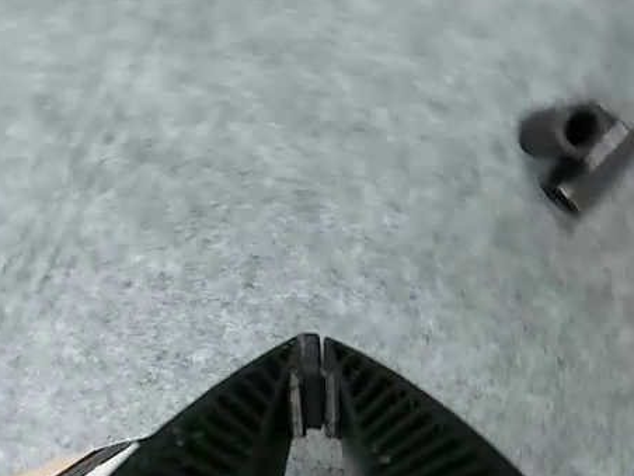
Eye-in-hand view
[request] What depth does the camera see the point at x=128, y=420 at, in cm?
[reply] 22.4 cm
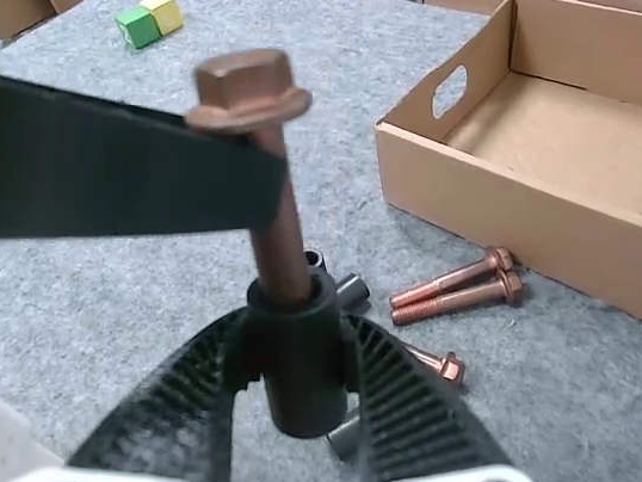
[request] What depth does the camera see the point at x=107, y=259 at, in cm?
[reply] 36.5 cm
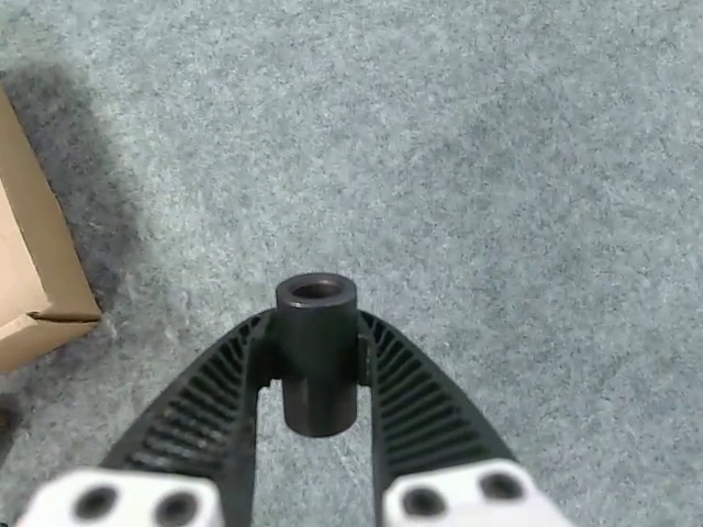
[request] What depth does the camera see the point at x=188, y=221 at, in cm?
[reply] 30.2 cm
